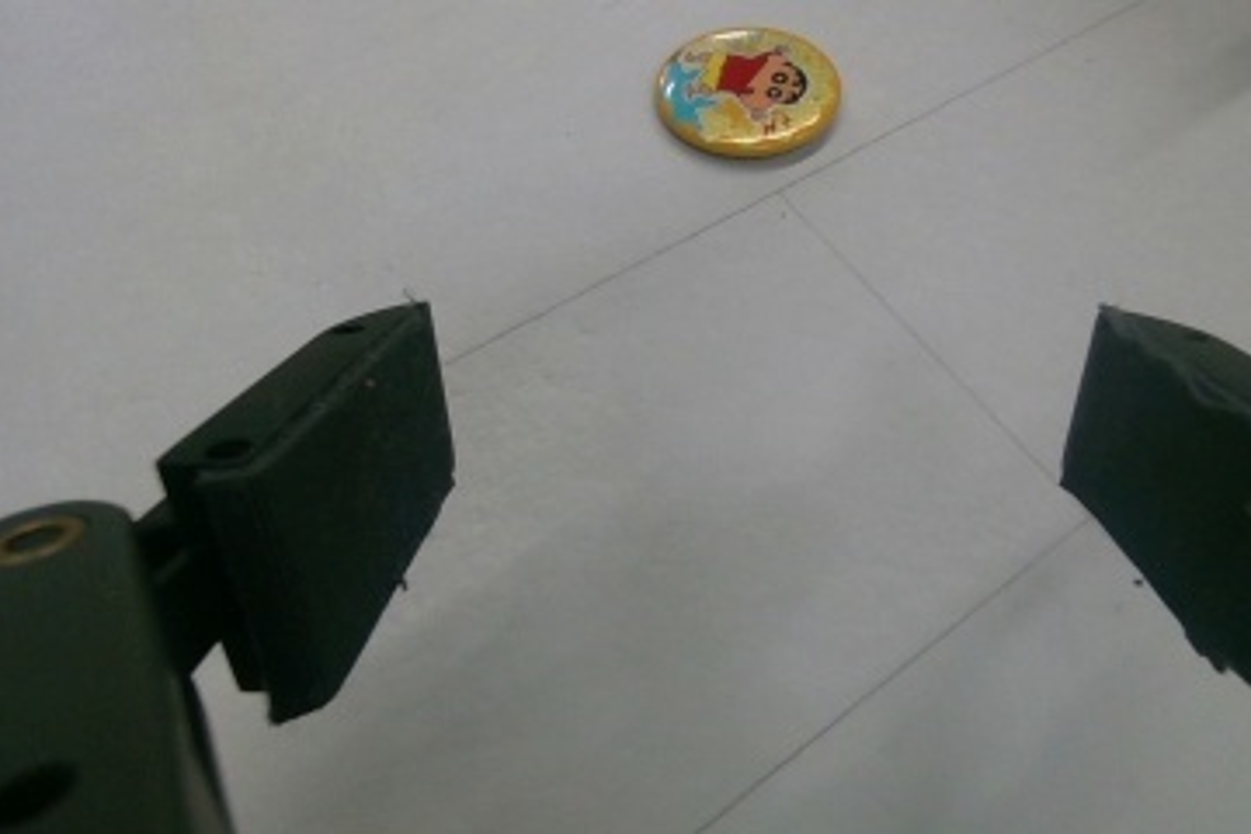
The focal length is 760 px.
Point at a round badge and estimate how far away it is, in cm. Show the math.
Pixel: (748, 81)
Endpoints: (658, 92), (839, 92)
Size in the image = 839 - 658 = 181 px
Actual size ≈ 4.2 cm
Distance from the camera = focal length × actual size / size in the image = 760 × 4.2 / 181 = 17.6 cm
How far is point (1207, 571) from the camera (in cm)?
7.4
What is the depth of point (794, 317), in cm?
15.2
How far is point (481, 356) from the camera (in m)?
0.147
